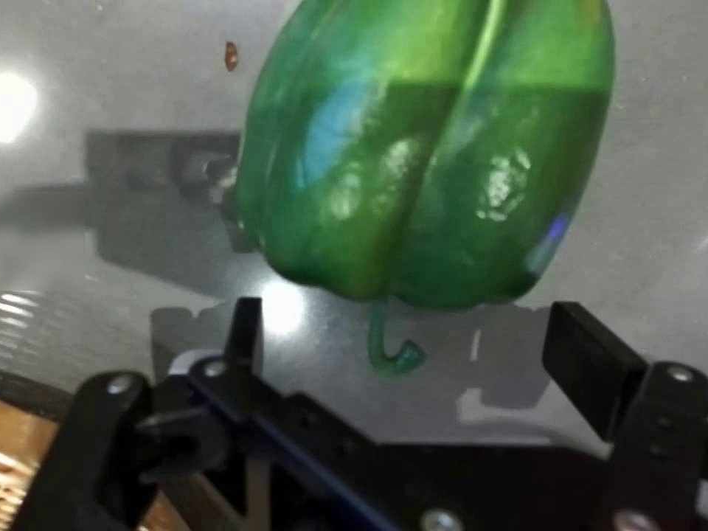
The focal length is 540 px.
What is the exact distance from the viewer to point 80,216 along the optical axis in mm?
174

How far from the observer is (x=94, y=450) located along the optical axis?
0.086 meters

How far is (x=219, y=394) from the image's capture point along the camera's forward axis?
105 mm

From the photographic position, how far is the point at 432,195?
0.110 m

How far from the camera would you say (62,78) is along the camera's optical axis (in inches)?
6.23

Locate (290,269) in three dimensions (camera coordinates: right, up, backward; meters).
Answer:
(-0.015, -0.001, -0.122)

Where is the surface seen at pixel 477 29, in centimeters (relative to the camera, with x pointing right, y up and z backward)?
(2.4, 4.5, -10.7)

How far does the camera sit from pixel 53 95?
0.160 meters

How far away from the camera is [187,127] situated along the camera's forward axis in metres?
0.170

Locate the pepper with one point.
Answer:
(426, 162)

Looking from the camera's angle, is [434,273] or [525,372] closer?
[434,273]

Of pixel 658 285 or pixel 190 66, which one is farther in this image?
pixel 658 285

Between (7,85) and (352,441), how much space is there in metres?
0.151

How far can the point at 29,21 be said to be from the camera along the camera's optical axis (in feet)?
0.497

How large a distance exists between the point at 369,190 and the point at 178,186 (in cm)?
9.2

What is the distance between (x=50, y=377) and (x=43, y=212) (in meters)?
0.064

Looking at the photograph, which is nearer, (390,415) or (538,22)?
(538,22)

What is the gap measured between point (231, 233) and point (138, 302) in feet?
0.139
